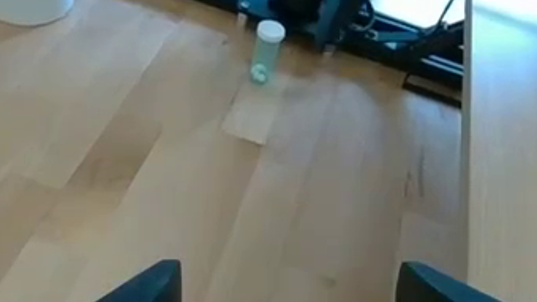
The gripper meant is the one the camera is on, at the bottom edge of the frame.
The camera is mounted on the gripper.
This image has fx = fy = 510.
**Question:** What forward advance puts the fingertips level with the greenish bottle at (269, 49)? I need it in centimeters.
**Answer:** Approximately 43.8 centimeters

